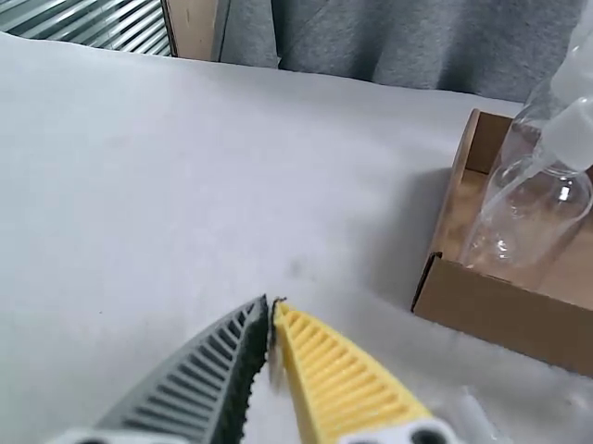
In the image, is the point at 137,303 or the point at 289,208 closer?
the point at 137,303

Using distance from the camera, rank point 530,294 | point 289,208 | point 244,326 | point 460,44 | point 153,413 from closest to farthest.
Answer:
point 153,413 → point 244,326 → point 530,294 → point 289,208 → point 460,44

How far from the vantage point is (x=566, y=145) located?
0.540ft

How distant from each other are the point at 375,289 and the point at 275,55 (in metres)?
0.317

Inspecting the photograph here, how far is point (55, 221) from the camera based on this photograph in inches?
11.30

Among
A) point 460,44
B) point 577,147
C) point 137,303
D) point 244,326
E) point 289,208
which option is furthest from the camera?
point 460,44

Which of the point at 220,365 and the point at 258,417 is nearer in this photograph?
the point at 220,365

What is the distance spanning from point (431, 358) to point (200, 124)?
27.9 centimetres

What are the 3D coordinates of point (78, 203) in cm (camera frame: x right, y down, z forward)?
(-15.7, -1.4, 30.1)

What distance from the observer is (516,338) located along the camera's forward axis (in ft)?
0.728

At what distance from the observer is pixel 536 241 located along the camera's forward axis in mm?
205

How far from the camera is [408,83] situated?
448mm

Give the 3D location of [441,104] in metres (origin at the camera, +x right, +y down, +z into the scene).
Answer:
(0.148, -0.122, 0.430)

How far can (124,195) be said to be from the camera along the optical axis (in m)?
0.309

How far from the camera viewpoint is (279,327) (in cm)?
11.7

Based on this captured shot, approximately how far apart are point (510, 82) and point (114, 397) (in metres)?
0.435

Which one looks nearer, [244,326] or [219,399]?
[219,399]

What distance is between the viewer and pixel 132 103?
407 mm

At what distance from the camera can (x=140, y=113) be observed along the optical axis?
39.4cm

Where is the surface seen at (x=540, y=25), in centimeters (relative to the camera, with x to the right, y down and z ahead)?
(21.4, -17.4, 36.6)

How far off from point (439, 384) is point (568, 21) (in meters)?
0.336

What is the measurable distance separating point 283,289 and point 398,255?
3.19 inches

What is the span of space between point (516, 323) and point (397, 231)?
102 millimetres
